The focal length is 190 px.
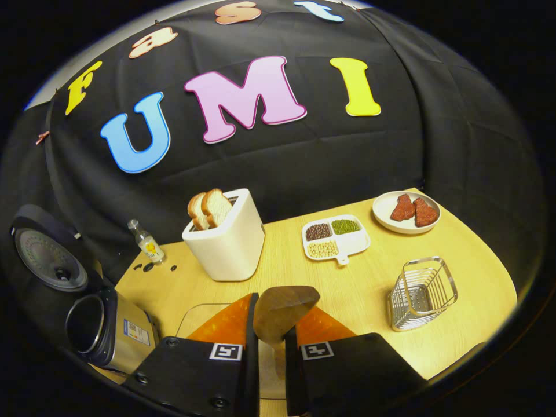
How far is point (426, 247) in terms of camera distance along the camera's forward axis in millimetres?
318

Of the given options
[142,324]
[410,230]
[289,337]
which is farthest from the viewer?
[410,230]

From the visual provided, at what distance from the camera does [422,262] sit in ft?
0.662

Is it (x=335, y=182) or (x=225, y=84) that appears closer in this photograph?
(x=225, y=84)

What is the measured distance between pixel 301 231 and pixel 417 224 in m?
0.331

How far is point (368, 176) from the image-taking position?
687 mm

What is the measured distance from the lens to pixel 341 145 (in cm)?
61.8

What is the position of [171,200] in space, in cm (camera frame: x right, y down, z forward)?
(-40.0, -3.6, 61.9)

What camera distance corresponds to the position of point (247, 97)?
501mm

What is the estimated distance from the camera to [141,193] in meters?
0.587

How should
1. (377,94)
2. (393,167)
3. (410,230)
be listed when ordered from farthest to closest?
(393,167) > (377,94) > (410,230)

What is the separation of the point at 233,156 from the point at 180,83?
38.5cm

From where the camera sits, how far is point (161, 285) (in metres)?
0.421

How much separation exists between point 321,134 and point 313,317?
633 millimetres

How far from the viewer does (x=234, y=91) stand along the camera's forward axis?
483 mm

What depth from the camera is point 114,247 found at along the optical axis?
2.077ft

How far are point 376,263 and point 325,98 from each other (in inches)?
23.82

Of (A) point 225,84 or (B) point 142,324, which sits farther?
(A) point 225,84

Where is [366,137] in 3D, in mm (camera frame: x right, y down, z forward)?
(348, -314, 616)

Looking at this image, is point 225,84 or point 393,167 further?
point 393,167

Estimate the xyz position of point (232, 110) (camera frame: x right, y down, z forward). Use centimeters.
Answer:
(-14.3, -36.2, 51.4)

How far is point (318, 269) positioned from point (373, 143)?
0.589 meters

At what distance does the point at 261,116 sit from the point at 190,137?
24.9cm
